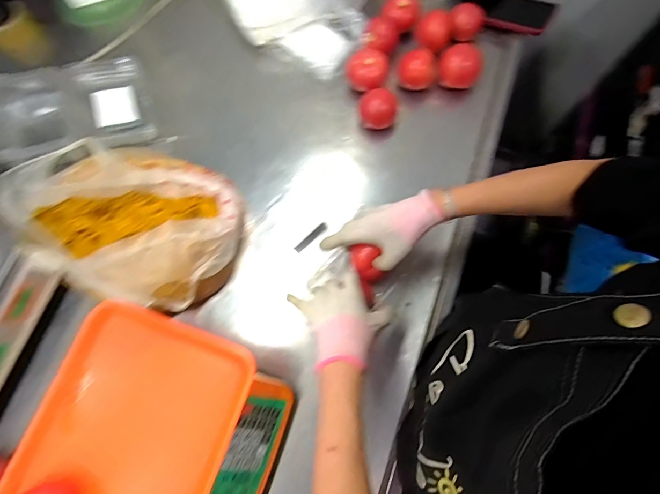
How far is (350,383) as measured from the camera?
371mm

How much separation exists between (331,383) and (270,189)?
1.185 feet

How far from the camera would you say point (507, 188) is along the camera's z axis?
42.6 centimetres

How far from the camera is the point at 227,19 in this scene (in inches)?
26.91

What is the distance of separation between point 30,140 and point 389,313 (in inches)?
29.30

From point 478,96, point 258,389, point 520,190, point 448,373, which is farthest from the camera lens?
point 478,96

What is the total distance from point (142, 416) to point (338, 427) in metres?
0.27

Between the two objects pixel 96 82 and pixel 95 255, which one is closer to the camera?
pixel 95 255

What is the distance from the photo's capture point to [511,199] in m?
0.43

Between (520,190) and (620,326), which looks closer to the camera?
(620,326)

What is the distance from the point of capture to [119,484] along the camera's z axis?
41.8 centimetres

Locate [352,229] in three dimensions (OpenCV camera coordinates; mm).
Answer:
(32, -24, 479)

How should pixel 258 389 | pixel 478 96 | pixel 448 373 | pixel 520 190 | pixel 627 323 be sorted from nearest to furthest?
pixel 627 323
pixel 448 373
pixel 520 190
pixel 258 389
pixel 478 96

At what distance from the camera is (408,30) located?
2.204 ft

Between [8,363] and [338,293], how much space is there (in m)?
0.49

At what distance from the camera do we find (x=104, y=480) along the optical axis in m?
0.41

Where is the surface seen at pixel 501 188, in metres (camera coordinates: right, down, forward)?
(0.213, -0.073, 0.429)

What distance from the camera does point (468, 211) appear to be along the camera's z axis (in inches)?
17.45

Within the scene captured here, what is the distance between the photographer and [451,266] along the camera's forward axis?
545 mm

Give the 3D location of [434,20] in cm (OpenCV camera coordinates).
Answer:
(19.7, -42.5, 64.7)

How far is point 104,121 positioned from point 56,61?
0.36 m

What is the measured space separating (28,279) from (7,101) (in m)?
0.35
